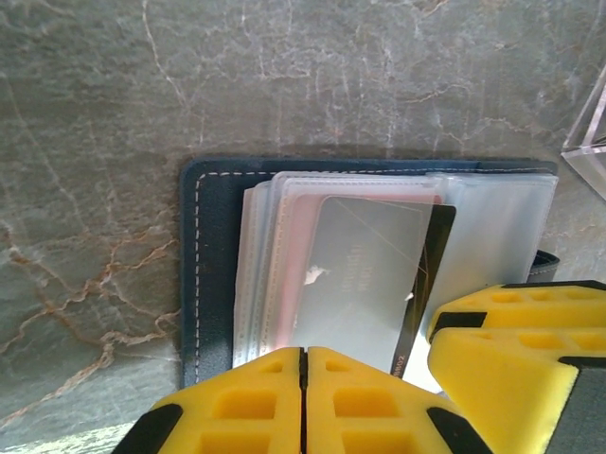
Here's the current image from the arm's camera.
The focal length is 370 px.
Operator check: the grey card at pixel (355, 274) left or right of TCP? right
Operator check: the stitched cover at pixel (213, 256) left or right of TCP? left
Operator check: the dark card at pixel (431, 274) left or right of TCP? right
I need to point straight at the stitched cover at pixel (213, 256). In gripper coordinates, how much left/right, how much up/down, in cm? 2 left and 3 up
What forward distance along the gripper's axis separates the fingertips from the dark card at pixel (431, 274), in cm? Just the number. 4
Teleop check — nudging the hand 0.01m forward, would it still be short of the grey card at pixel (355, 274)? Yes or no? Yes
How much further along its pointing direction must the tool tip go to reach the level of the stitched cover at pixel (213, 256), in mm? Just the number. 9
